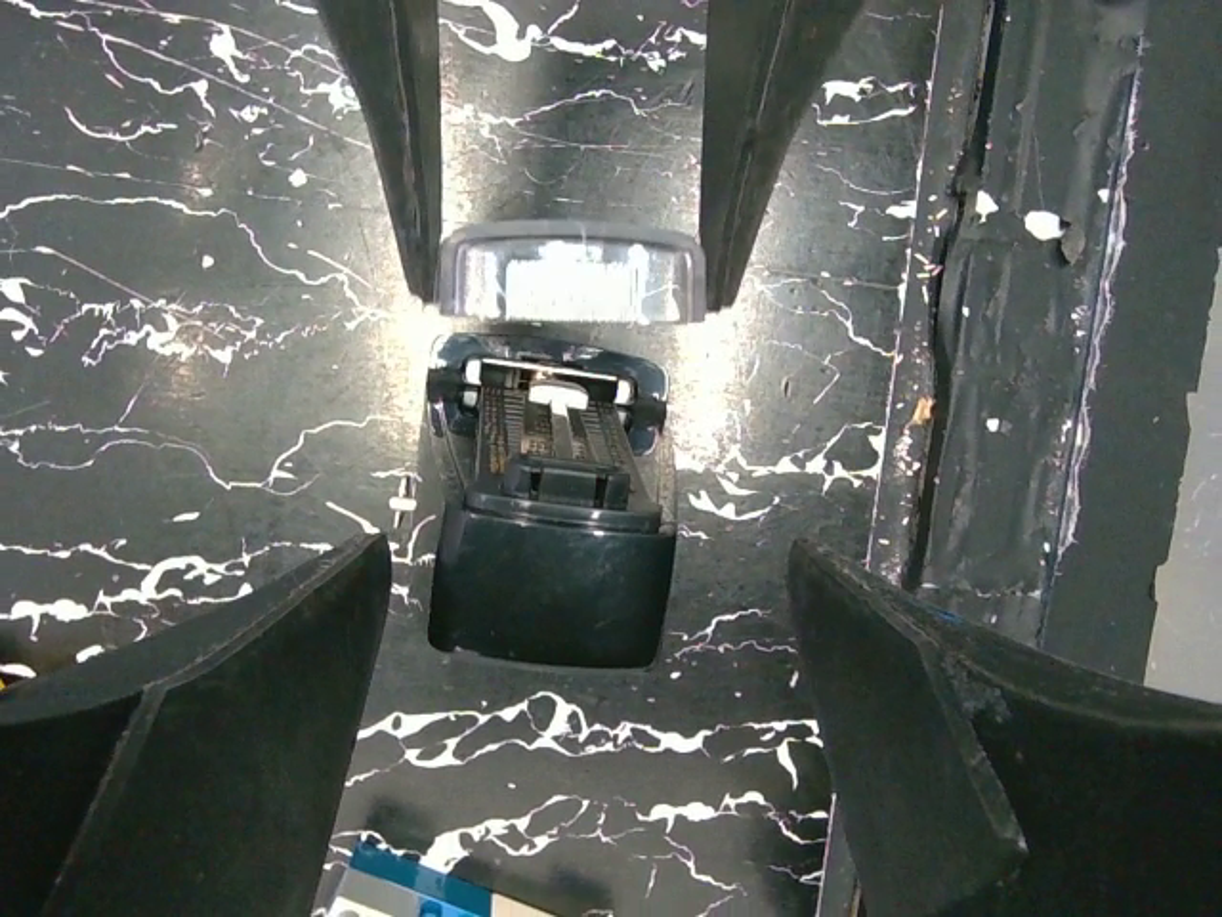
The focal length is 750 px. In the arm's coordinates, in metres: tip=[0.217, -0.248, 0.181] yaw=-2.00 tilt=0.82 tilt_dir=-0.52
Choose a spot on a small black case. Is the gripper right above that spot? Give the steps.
Small black case: pixel (550, 575)
Spot straight below the gripper: (587, 555)
Gap right in the picture ≈ -0.009 m
Gap up in the picture ≈ 0.003 m
Picture right, in the arm's axes = (cos(yaw), sin(yaw)) = (cos(-2.00), sin(-2.00)) = (-0.416, -0.909)
Picture up, in the arm's axes = (-sin(yaw), cos(yaw)) = (0.909, -0.416)
Move = gap right × picture right + gap up × picture up = -0.009 × (-0.416, -0.909) + 0.003 × (0.909, -0.416) = (0.006, 0.007) m
New position = tip + move = (0.217, -0.248) + (0.006, 0.007) = (0.223, -0.241) m
Distance to move = √(0.006² + 0.007²) = 0.009 m
Lined up (within 0.02 m)? 0.009 < 0.02, so yes
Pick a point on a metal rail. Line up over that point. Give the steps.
Metal rail: pixel (1030, 287)
Spot straight below the gripper: (587, 555)
Gap right in the picture ≈ 0.214 m
Gap up in the picture ≈ 0.089 m
Picture right, in the arm's axes = (cos(yaw), sin(yaw)) = (cos(-2.00), sin(-2.00)) = (-0.416, -0.909)
Picture up, in the arm's axes = (-sin(yaw), cos(yaw)) = (0.909, -0.416)
Move = gap right × picture right + gap up × picture up = 0.214 × (-0.416, -0.909) + 0.089 × (0.909, -0.416) = (-0.008, -0.232) m
New position = tip + move = (0.217, -0.248) + (-0.008, -0.232) = (0.209, -0.480) m
Distance to move = √((-0.008)² + (-0.232)²) = 0.232 m
Lined up before the move (within 0.02 m)? 0.232 ≥ 0.02, so no
